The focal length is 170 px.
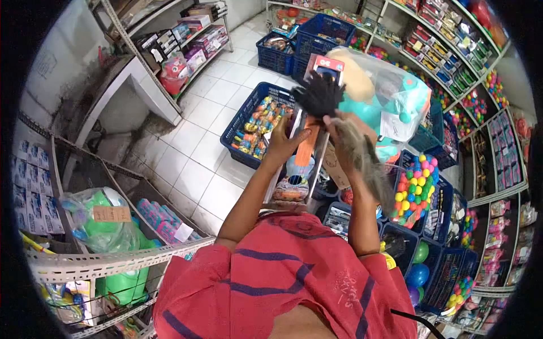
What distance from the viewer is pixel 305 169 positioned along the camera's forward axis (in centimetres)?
41.9

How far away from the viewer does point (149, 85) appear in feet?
3.294

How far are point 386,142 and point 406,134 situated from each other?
101 mm

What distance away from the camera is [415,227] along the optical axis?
0.996 m

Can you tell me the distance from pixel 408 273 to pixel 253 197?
4.531 feet

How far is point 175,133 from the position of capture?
5.058ft

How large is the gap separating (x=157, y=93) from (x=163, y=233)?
1140mm

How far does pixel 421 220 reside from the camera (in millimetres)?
974

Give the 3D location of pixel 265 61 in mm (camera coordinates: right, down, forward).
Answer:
(-128, -1154, 1624)

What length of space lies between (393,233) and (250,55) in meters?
2.617

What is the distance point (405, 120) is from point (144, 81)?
5.218 feet

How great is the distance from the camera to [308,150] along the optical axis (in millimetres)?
377

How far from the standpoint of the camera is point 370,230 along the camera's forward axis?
289mm

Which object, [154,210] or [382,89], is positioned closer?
[154,210]

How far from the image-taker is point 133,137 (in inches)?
57.59

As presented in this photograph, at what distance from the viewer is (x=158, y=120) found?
61.30 inches

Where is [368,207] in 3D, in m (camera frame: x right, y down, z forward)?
(0.166, 0.071, 0.279)

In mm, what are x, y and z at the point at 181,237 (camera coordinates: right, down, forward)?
(-536, 387, 811)

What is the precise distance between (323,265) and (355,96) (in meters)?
0.600
